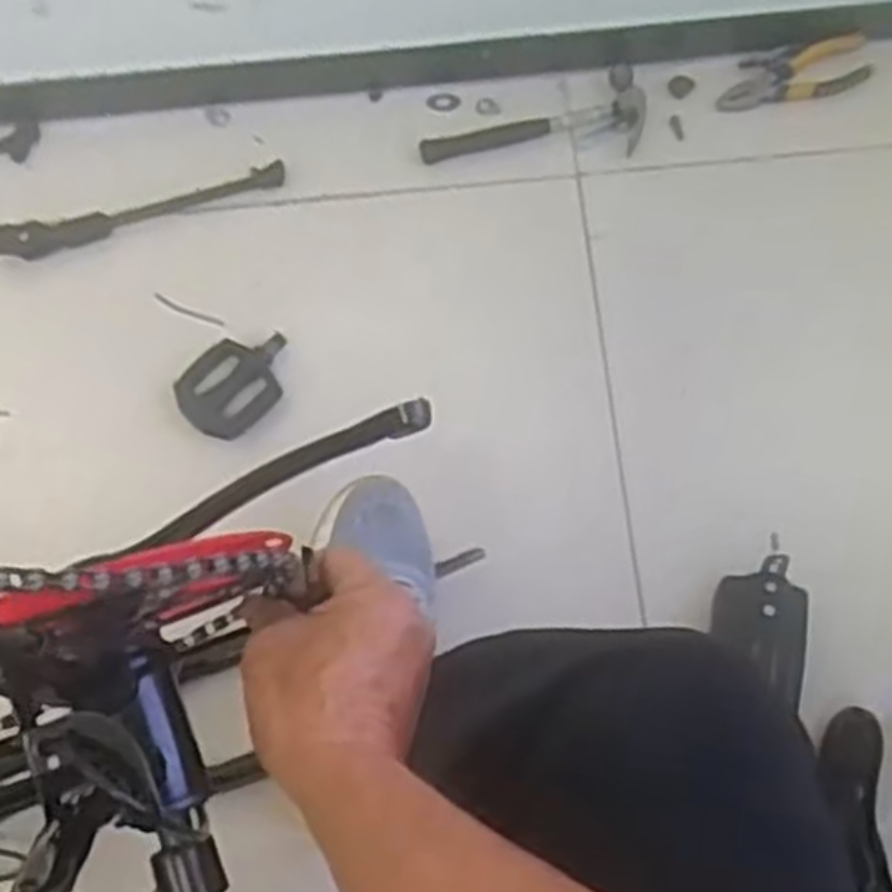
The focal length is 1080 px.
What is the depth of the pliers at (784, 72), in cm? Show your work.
Edges: (715, 104), (871, 66)
Real size across the line of sight ≈ 15.9 cm
Size in pixels = √((871 - 715)² + (104 - 66)²) = 161 px
Depth = focal length · real size / size in pixels = 1080 · 15.9 / 161 = 106.7 cm
